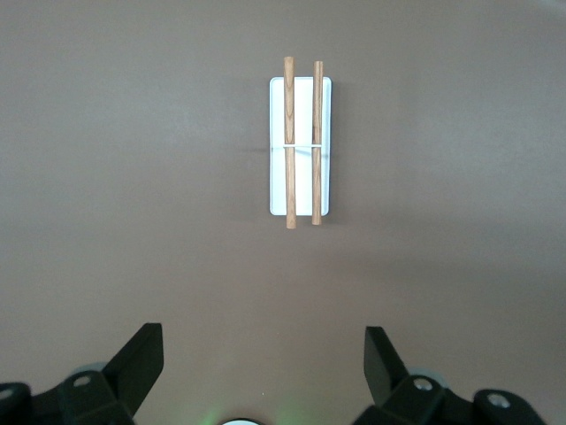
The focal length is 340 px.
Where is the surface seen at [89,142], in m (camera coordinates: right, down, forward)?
(-0.358, -0.136, 0.622)

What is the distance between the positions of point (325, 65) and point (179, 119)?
272mm

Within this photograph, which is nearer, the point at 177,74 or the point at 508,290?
the point at 177,74

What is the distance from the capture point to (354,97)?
0.595m

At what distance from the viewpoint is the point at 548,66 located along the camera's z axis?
57.5 cm

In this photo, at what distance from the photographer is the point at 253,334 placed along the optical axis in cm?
67.0

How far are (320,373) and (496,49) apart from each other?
667 mm

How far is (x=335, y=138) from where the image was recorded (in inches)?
23.91

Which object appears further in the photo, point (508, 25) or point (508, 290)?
point (508, 290)

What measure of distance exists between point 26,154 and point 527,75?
2.963 feet

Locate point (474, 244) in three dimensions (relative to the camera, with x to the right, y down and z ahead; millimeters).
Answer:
(348, 53, 628)

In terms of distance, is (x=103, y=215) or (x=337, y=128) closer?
(x=337, y=128)

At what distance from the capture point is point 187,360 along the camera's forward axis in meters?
0.684

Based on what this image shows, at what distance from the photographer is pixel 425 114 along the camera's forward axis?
59.5 centimetres

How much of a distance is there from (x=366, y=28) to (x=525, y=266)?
51.7 cm

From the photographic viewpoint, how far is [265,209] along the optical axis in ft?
2.072

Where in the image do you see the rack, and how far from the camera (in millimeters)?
[300,142], 540 millimeters

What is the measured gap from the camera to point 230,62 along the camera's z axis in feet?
1.944
